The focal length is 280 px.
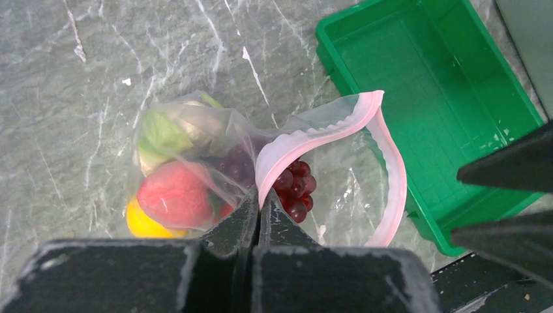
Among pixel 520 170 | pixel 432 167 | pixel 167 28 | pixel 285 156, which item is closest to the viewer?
pixel 285 156

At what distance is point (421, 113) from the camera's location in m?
0.46

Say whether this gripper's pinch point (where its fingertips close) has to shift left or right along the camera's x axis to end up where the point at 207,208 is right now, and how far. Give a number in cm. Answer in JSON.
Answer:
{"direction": "left", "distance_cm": 6.1}

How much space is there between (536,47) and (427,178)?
0.948ft

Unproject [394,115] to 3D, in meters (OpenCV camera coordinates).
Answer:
(0.191, -0.069, 0.452)

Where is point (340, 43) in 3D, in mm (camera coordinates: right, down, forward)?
(104, -186, 455)

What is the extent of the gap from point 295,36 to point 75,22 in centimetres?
32.7

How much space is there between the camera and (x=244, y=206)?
11.1cm

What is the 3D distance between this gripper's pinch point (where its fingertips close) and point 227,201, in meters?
0.13

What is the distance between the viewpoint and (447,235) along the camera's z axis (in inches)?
16.12

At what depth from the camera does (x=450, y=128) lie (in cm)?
46.3

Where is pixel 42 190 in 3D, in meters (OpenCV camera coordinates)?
(-0.312, 0.042, 0.372)

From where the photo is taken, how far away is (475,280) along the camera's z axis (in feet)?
1.42

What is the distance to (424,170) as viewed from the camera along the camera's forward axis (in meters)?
0.45

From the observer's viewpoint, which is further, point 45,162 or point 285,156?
point 45,162

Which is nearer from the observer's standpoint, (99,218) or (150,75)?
(99,218)

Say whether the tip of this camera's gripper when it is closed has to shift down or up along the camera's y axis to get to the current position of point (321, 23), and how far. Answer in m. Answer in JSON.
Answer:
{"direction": "up", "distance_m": 0.205}

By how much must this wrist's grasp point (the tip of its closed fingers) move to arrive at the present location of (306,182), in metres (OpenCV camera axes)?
(0.034, 0.004, 0.109)

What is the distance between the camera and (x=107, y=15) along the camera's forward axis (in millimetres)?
413

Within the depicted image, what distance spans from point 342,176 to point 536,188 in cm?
25.1

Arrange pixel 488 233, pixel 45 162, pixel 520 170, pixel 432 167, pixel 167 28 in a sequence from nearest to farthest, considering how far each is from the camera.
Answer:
1. pixel 488 233
2. pixel 520 170
3. pixel 45 162
4. pixel 167 28
5. pixel 432 167

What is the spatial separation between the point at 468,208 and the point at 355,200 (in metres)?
0.19

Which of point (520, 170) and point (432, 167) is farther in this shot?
point (432, 167)

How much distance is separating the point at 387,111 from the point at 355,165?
4.17 inches

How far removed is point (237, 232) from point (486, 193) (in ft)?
1.68

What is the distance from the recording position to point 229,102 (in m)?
0.42

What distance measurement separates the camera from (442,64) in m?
0.48
